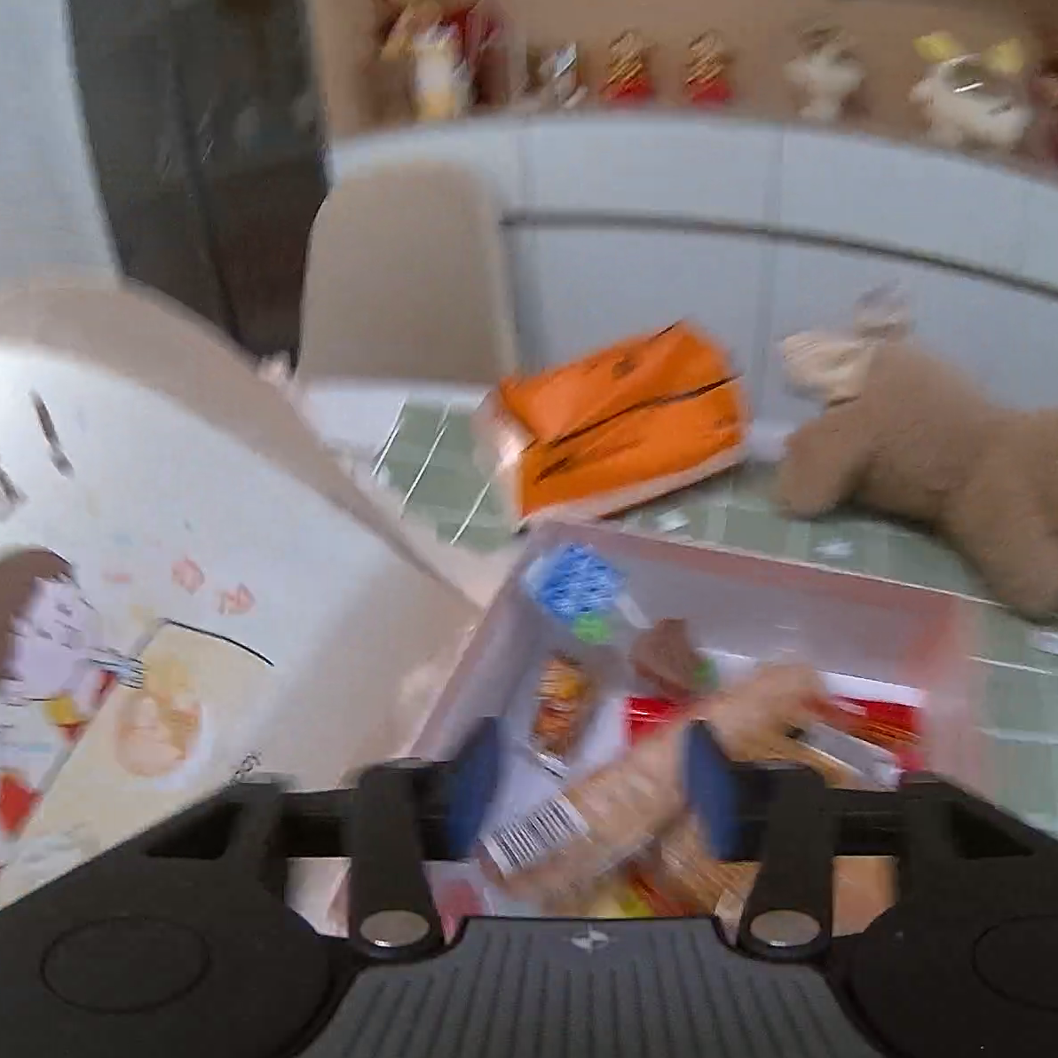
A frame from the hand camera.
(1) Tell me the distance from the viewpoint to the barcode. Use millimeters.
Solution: Approximately 204 mm.
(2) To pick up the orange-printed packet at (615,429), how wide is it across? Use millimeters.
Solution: Approximately 91 mm.
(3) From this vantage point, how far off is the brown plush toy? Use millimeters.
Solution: Approximately 303 mm.
